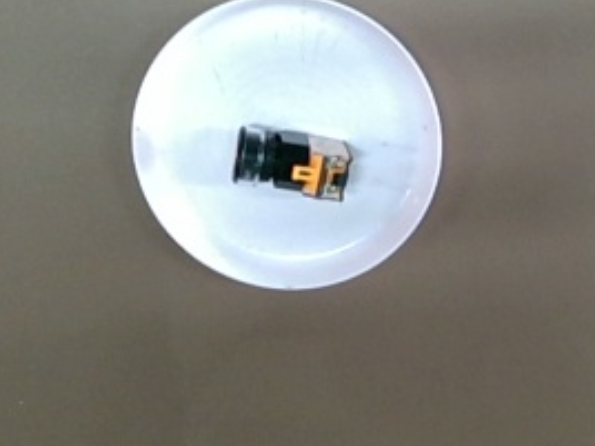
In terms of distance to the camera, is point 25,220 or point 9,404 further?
point 9,404

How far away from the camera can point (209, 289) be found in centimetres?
58.0

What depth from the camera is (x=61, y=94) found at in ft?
1.772

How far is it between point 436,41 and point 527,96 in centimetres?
6.7

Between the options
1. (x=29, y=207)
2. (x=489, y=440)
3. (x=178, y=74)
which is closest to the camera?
(x=178, y=74)

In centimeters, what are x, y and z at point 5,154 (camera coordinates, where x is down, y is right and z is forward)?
(-4.3, -17.9, 55.7)

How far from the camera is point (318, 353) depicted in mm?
591

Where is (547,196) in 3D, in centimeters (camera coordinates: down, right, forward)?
(-1.7, 16.1, 53.9)

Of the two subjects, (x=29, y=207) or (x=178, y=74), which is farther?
(x=29, y=207)

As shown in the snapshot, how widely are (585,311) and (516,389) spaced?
0.074 metres

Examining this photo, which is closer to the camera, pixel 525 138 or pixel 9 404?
pixel 525 138

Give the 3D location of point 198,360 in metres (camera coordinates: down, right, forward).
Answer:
(0.093, -0.065, 0.599)

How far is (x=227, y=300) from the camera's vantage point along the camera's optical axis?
582 mm

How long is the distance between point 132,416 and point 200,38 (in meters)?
0.271

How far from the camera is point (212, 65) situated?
52.3cm

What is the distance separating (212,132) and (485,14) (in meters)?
0.181

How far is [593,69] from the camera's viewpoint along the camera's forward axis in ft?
1.668

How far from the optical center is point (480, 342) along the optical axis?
1.899 ft

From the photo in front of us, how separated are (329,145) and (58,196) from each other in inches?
6.99

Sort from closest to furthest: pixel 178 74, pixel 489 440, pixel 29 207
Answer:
pixel 178 74, pixel 29 207, pixel 489 440

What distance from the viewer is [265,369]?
1.963 ft

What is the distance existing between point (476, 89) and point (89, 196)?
0.252 m

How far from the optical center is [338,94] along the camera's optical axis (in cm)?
52.4
